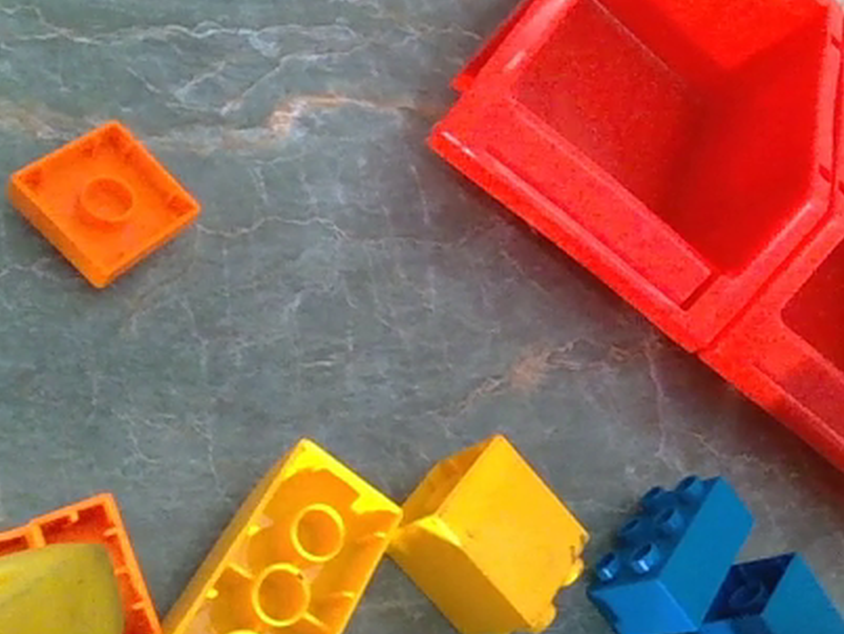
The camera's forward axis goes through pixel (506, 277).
### With axes x right, y up, z backward, give the vector in cm that goes from the camera to the orange square.
(-10.2, 2.0, -20.7)

